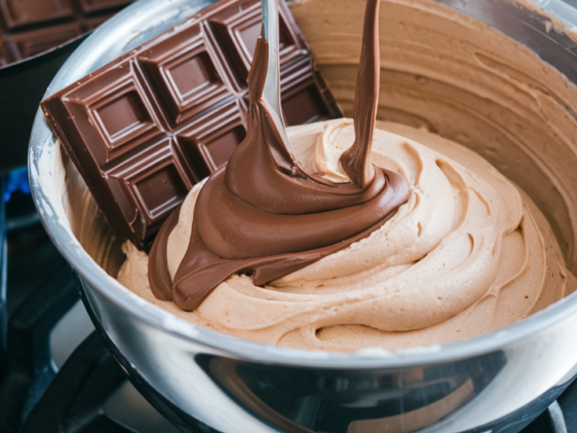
(1) Can you tell if the tan frosting swirl is more than 100 centimetres away from the camera?
(A) No (B) Yes
Solution: (A)
(2) is the point at column 110, row 96 closer than 20 centimetres to the camera
(A) No (B) Yes
Solution: (A)
(3) How far away does the point at column 117, row 49 sit from the point where this was shot?
(A) 46.7 centimetres (B) 30.6 centimetres
Solution: (A)
(4) Along the viewing direction, how far away is the point at column 64, row 132?
(A) 43.8 centimetres (B) 65.8 centimetres (C) 29.2 centimetres (D) 98.8 centimetres
Solution: (A)
(5) What's the camera depth reading for the point at column 511, row 218?
(A) 46.0 centimetres (B) 31.0 centimetres
Solution: (A)
